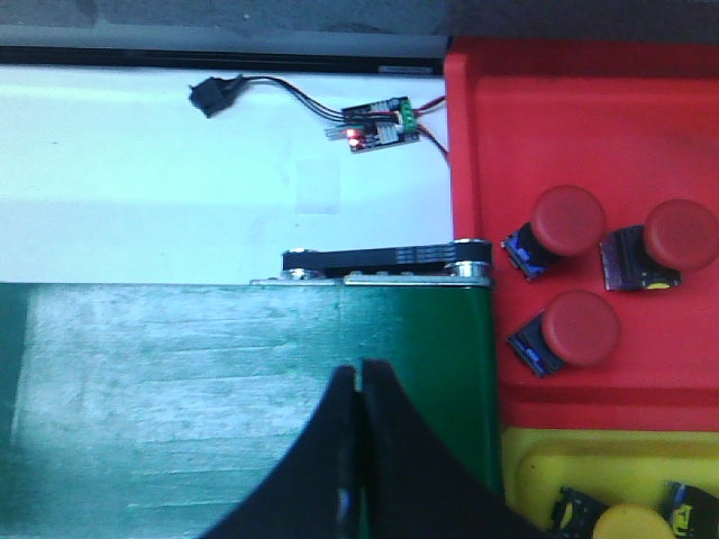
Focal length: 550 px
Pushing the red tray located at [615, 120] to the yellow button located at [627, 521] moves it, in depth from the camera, closer
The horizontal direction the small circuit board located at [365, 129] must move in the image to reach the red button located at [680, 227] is right.
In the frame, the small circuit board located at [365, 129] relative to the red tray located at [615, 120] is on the left.
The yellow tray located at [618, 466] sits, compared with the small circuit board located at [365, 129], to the right in the photo.
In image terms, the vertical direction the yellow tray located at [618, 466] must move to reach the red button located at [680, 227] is up.
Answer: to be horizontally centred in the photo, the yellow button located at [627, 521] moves left.
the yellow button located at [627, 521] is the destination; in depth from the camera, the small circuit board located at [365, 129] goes closer
